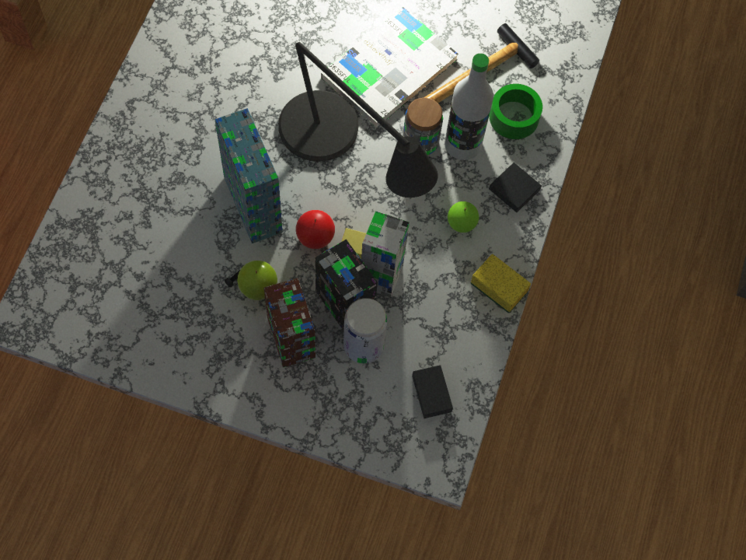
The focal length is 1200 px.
How far does the camera sit from the sponge seen at (500, 283) in metres? -> Estimated at 2.29 m.
Between pixel (44, 239) and the jar seen at (424, 123), what's the distance in metres? -> 0.77 m
Answer this for the image: pixel (563, 213) closer to the camera than the box seen at (343, 279)? -> No
The sponge seen at (500, 283) from pixel (508, 299), distance in metres? -> It's about 0.04 m.
Can you estimate how far the box seen at (343, 279) is from pixel (10, 120) in metres? -> roughly 1.57 m
